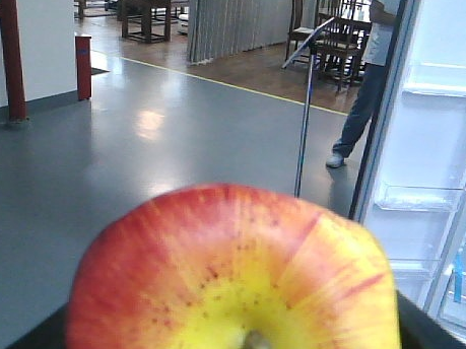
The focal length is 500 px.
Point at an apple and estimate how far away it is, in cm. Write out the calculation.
Location: (233, 329)
Opposite edges: (67, 320), (397, 320)
Apparent size = 397 - 67 = 330 px
Physical size ≈ 5.9 cm
Distance from the camera = focal length × physical size / apparent size = 500 × 5.9 / 330 = 8.9 cm
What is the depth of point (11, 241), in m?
2.440
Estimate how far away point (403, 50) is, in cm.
144.7
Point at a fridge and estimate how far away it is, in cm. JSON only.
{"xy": [463, 192], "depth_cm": 166.5}
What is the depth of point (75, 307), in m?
0.089
